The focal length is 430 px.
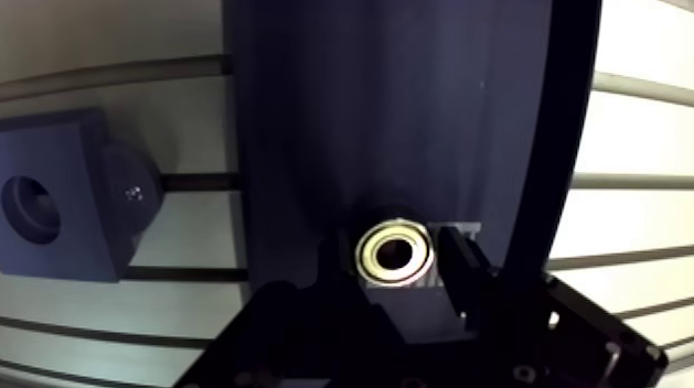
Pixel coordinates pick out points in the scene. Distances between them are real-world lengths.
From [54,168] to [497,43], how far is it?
7.09 inches

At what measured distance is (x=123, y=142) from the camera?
161mm

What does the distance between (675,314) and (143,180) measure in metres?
0.366

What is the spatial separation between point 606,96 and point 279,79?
0.482 feet

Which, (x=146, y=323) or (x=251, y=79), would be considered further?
(x=146, y=323)

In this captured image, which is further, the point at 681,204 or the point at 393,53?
the point at 681,204

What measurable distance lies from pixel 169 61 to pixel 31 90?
0.241 feet

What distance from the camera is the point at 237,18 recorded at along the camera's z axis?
140 millimetres

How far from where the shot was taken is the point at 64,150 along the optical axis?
13.6 centimetres

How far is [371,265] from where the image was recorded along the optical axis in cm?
17.6

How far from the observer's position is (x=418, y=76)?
0.505 ft

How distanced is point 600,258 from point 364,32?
0.184 meters

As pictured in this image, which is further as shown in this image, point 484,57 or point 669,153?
point 669,153

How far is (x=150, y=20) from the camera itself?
141 millimetres

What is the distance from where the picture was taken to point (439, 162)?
6.70 inches

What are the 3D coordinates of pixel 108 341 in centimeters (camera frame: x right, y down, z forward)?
(-14.3, 8.9, 21.6)

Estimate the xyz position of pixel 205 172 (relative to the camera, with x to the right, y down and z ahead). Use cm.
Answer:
(-5.9, -0.9, 17.1)

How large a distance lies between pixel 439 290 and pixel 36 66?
21.5 cm

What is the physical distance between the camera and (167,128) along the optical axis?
6.37 inches

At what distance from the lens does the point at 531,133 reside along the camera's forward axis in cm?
16.6

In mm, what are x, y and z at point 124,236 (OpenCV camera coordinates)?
(-99, 19, 170)
